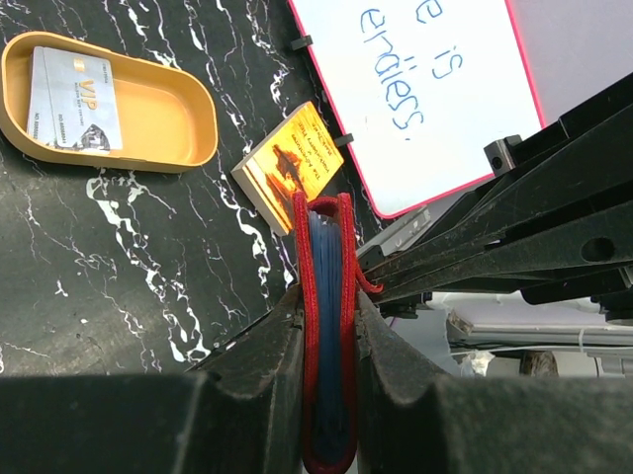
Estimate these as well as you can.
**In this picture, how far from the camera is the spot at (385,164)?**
around 67.3 cm

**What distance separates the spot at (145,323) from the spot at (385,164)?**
around 42.0 cm

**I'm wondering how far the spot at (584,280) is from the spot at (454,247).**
around 6.3 cm

